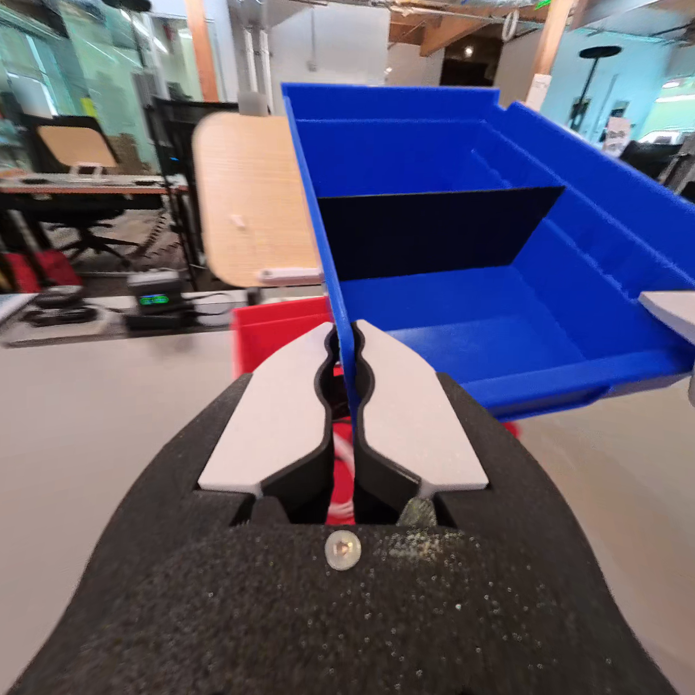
<question>In three-dimensional space, how far apart are the blue bin at (470, 331) and point (621, 62) in m? Roughly is fine.</question>
<answer>~8.12 m</answer>
<question>Is point (7, 551) or point (686, 80) the nearer one?</question>
<answer>Point (7, 551)</answer>
<question>How far is it from point (517, 321) over to the black divider at (421, 233) in m? Roughly is fine.</question>
<answer>~0.11 m</answer>
